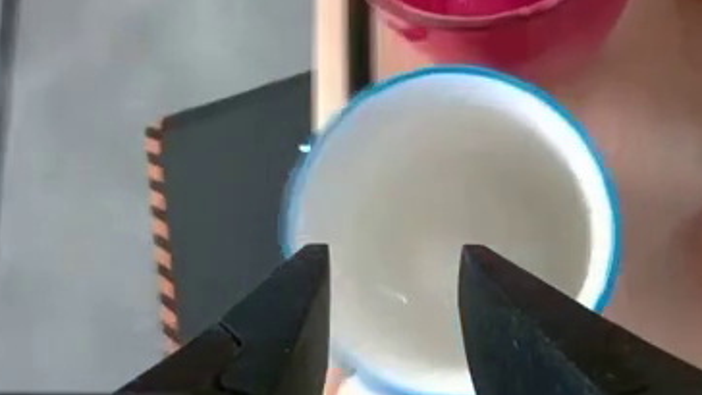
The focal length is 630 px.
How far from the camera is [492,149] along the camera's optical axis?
5.86 inches

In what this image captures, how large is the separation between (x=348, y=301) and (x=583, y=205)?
0.197 feet

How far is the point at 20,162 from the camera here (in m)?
1.526

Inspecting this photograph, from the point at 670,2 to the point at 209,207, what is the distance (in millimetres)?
1133

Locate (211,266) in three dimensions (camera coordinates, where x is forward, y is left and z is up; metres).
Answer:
(1.265, 0.282, -0.139)

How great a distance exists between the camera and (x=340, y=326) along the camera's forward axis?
0.511 feet

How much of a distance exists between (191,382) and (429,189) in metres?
0.100

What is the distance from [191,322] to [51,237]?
453 millimetres

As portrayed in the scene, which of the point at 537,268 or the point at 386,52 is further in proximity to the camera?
the point at 386,52

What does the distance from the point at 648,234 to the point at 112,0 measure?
1.519 m

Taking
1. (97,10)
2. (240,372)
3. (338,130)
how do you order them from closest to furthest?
(240,372) < (338,130) < (97,10)

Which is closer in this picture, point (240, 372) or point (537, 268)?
point (240, 372)

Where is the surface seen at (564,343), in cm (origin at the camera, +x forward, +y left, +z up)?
(7.2, -2.4, -1.7)

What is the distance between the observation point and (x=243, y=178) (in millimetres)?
1264

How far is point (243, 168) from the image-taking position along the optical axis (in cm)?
126.7

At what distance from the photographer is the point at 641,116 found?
0.237 m

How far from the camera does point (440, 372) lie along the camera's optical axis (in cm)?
14.8

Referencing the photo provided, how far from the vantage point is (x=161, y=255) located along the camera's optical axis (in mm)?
1331

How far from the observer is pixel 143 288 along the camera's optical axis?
1344 millimetres

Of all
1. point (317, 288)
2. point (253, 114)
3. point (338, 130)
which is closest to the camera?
point (317, 288)

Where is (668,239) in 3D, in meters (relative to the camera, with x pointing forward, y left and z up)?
(0.228, -0.115, -0.015)

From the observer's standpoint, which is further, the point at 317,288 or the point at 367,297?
the point at 367,297

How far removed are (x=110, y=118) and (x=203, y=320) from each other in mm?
538
